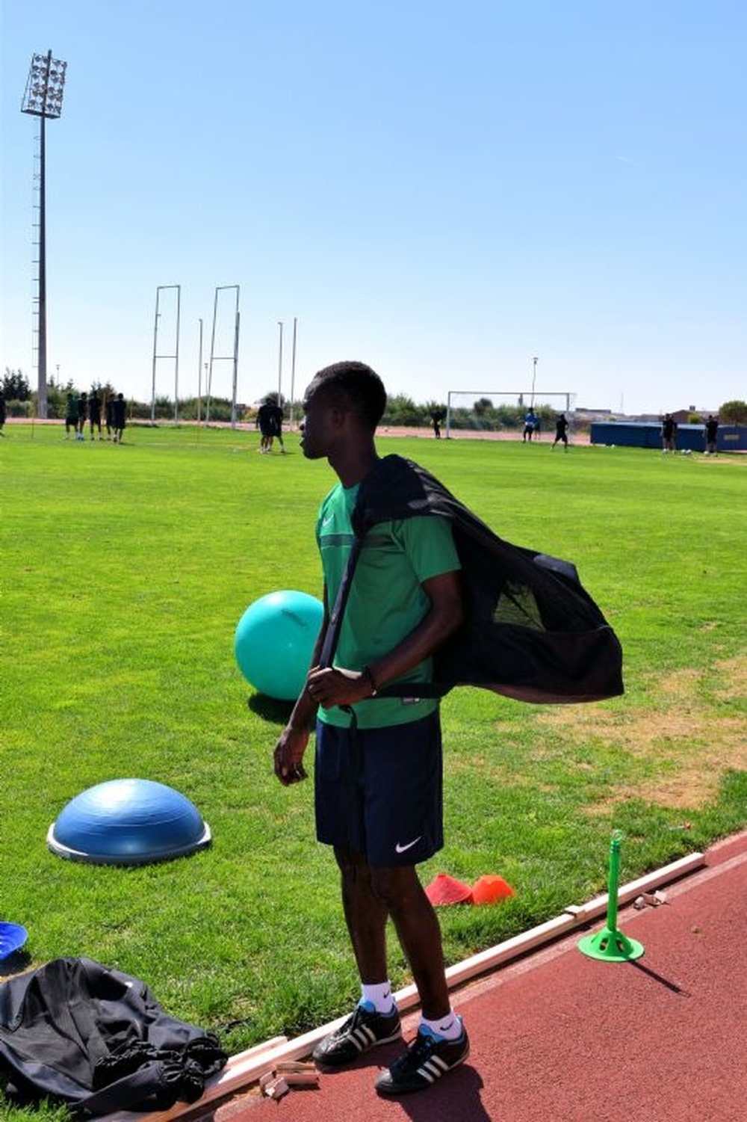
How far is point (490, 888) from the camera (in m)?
5.230
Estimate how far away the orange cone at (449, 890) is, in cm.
520.7
